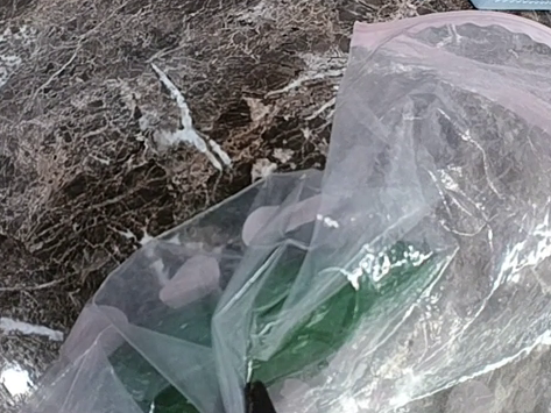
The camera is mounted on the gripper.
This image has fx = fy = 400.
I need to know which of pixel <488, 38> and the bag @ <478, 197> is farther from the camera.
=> pixel <488, 38>
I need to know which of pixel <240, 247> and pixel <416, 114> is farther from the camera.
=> pixel <416, 114>
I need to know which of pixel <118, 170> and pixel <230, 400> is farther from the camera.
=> pixel <118, 170>
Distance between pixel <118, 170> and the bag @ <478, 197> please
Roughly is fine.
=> Roughly 21 centimetres.
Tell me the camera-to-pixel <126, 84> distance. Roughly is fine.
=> The camera is 19 centimetres from pixel <126, 84>.
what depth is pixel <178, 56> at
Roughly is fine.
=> That's 20 centimetres.
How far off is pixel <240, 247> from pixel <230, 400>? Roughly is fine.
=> approx 10 centimetres
